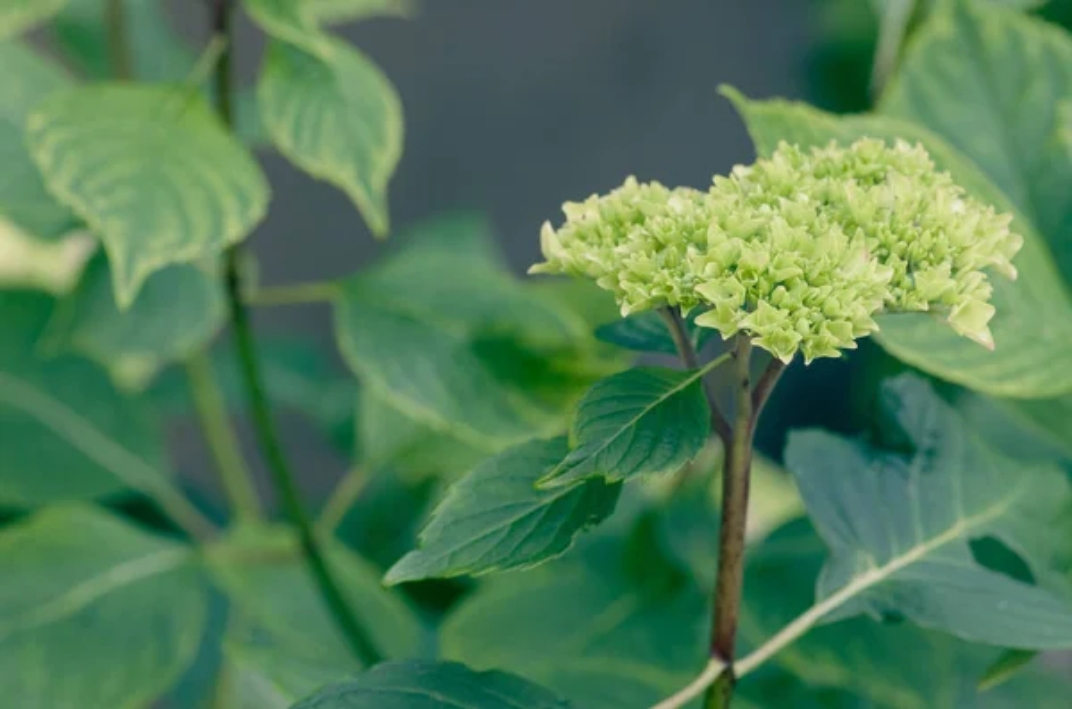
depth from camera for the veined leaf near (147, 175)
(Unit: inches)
Maybe 18.7 inches.

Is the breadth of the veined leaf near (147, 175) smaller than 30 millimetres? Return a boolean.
false

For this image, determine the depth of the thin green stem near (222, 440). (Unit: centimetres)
Close to 65.3 centimetres.

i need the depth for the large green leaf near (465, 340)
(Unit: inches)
Looks like 21.4 inches.

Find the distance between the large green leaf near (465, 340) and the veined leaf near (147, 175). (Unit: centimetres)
roughly 11.5 centimetres

